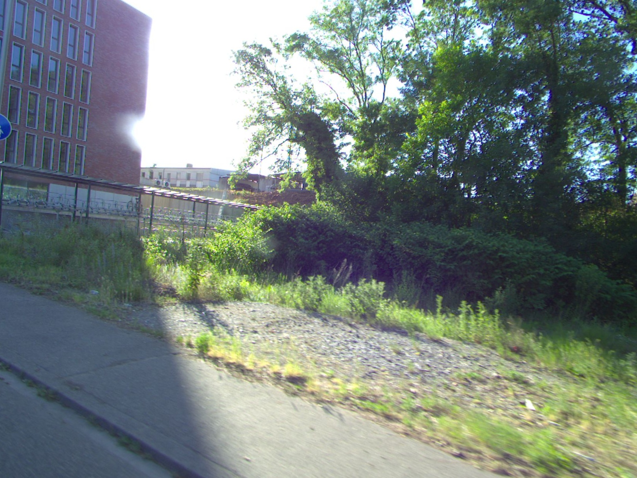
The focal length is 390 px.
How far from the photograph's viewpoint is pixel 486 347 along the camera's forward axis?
7.37 m

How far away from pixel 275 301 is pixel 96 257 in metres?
5.21

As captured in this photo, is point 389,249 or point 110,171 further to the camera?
point 110,171

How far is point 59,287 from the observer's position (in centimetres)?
759

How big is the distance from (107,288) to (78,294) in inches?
19.8

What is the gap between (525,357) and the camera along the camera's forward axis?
7.08 metres

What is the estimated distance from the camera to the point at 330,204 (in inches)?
957

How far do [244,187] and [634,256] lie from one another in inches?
1921

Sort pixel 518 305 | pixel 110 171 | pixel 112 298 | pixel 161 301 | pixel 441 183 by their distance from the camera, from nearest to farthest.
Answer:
pixel 112 298 → pixel 161 301 → pixel 518 305 → pixel 441 183 → pixel 110 171

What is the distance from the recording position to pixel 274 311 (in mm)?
8504

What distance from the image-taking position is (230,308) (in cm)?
823

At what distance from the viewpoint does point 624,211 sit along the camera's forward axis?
23.7 meters

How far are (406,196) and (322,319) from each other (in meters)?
17.2

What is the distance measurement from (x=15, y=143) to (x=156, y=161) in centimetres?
3614

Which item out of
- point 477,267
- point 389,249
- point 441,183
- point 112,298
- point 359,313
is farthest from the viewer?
point 441,183

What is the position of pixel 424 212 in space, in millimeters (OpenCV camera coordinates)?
(5913, -1436, 22023)

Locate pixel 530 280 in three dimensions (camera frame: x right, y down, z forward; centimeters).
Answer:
(851, 161, 1590)

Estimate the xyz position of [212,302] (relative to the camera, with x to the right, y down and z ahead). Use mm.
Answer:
(-2370, 1380, 8725)

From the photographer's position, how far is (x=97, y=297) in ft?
23.5

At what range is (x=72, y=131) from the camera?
36.3 metres

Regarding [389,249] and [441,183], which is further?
[441,183]

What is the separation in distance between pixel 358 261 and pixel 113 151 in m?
31.5

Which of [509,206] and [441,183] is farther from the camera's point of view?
[441,183]
